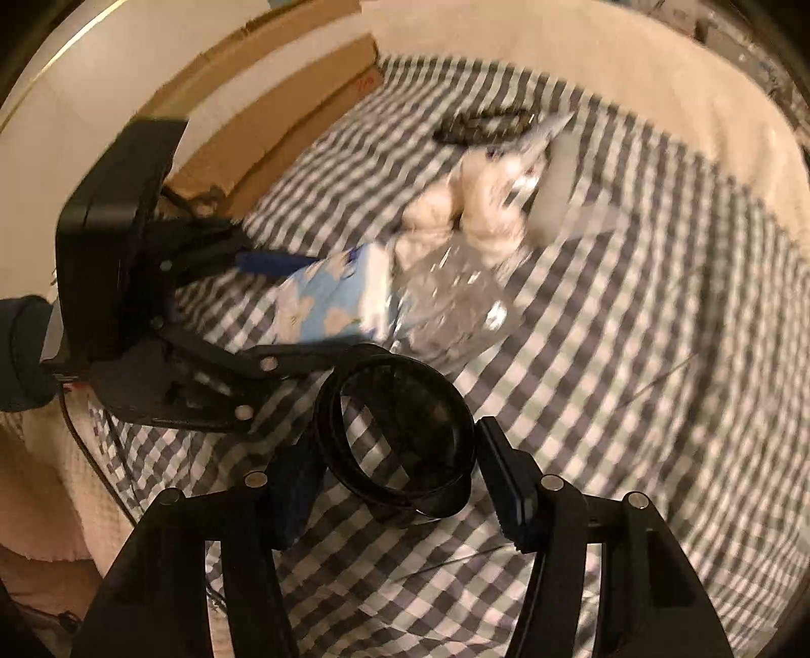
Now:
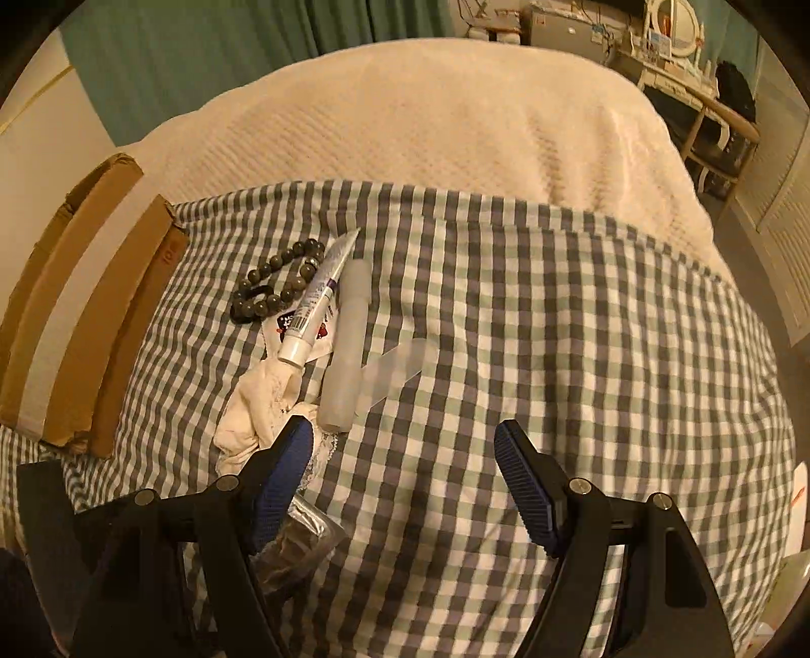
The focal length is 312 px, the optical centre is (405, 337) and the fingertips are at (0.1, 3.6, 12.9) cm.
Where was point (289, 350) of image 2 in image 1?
[507, 164]
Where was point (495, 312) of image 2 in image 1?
[671, 219]
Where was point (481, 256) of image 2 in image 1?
[666, 176]
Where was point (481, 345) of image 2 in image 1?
[658, 237]
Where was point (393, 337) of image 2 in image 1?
[592, 198]
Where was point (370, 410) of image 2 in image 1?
[566, 240]
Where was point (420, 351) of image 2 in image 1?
[615, 214]
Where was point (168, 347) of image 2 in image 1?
[349, 149]
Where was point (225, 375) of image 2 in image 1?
[419, 177]
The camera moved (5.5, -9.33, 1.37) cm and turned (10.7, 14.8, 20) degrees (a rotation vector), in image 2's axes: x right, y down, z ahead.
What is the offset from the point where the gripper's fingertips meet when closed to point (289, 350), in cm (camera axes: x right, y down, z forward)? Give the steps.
Match in image 1: (507, 164)
Lens distortion: too large to triangulate
Depth ≈ 18.7 cm
Right of the camera ≈ -7.3 cm
Down from the camera ≈ 0.8 cm
Offset = (right, down, depth) - fingertips = (-7.3, 0.8, 18.7) - (0.1, 3.6, 12.9) = (-7.4, -2.8, 5.8) cm
Between the fingers? no
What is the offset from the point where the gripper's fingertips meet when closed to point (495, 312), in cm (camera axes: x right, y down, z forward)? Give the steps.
Match in image 1: (671, 219)
Lens distortion: too large to triangulate
Depth ≈ 19.9 cm
Right of the camera ≈ 5.9 cm
Down from the camera ≈ -1.7 cm
Offset = (right, down, depth) - fingertips = (5.9, -1.7, 19.9) - (0.1, 3.6, 12.9) = (5.8, -5.3, 7.0) cm
Between the fingers? no
